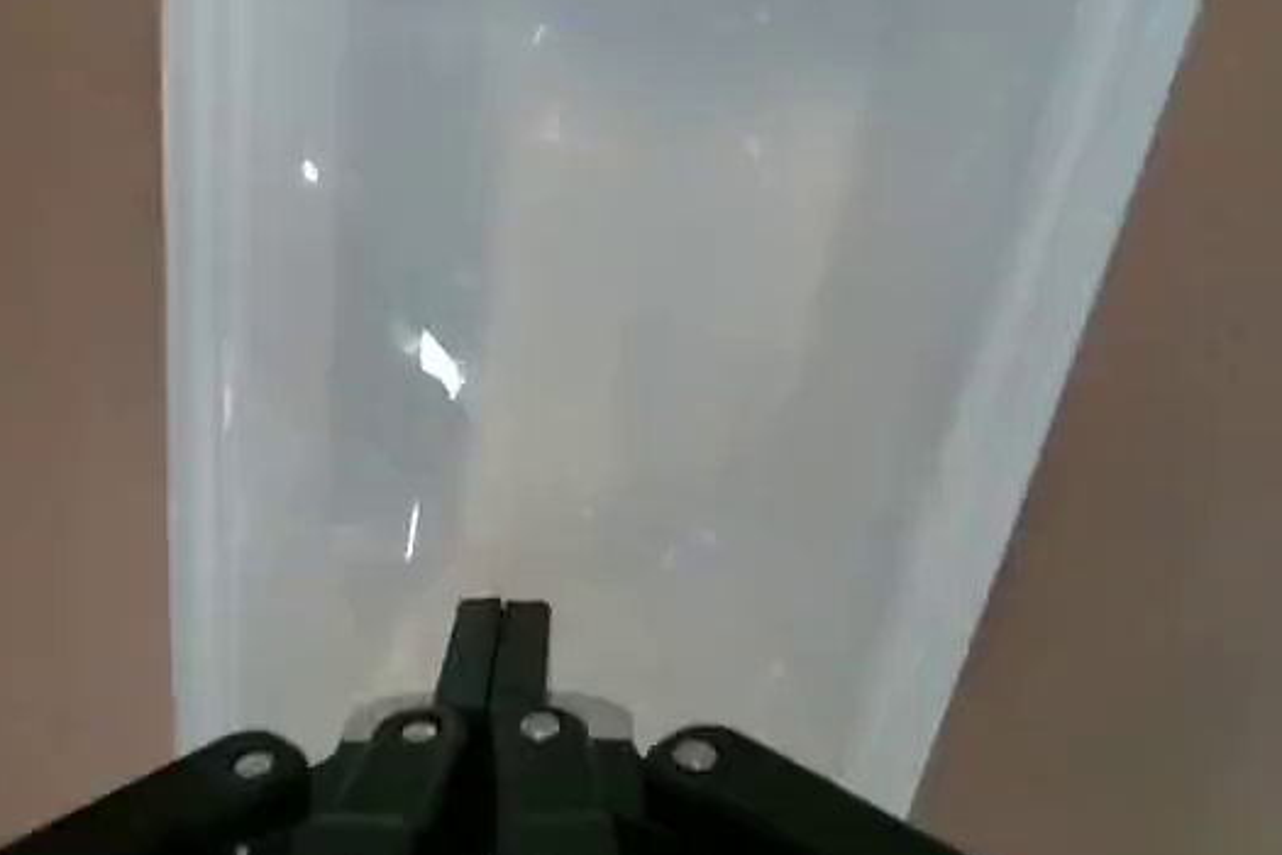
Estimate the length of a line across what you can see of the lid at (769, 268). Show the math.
Real size ≈ 24.6 cm
Opposite edges: (167, 268), (1104, 268)
Size in pixels = 1104 − 167 = 937 px
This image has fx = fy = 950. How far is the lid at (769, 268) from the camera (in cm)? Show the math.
Distance from the camera = focal length × real size / size in pixels = 950 × 24.6 / 937 = 24.9 cm
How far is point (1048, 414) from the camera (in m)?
0.271
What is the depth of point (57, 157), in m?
0.279
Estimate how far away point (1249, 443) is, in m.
0.288
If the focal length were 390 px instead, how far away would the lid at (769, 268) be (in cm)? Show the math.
Distance from the camera = focal length × real size / size in pixels = 390 × 24.6 / 937 = 10.2 cm
